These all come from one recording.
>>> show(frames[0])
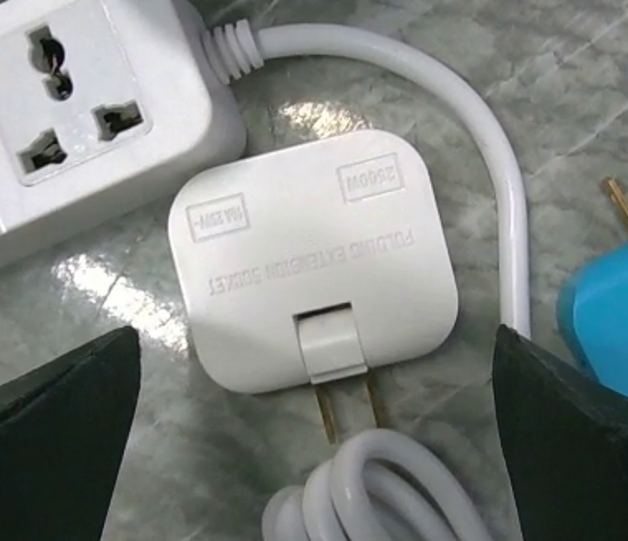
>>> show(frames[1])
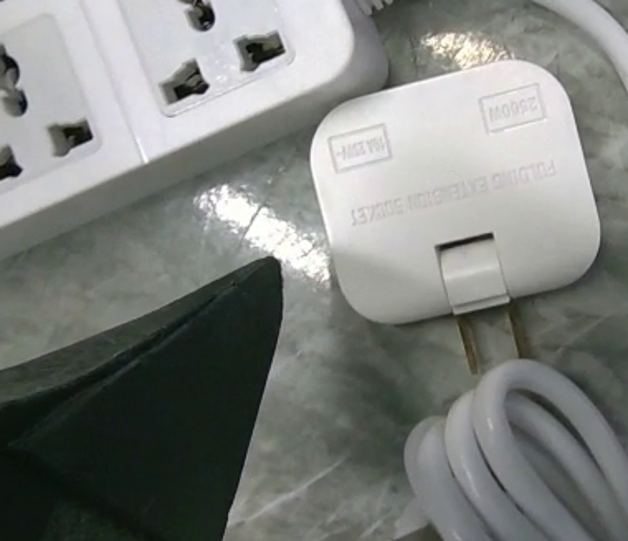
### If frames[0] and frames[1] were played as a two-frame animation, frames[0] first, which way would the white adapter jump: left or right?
right

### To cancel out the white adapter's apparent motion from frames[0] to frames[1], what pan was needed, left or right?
right

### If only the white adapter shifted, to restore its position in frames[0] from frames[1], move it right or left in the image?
left

